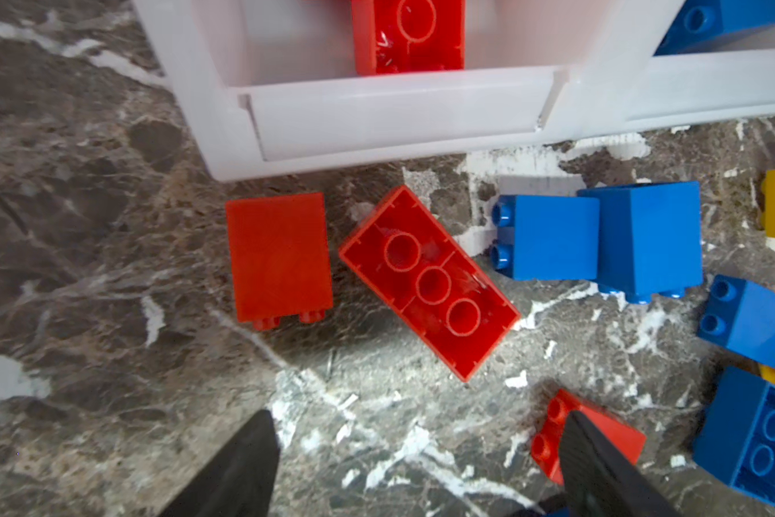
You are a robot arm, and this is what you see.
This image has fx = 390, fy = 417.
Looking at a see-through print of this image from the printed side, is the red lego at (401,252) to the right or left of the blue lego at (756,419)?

Left.

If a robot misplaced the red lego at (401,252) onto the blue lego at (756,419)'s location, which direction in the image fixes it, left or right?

Left.

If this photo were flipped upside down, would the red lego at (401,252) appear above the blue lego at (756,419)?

No.

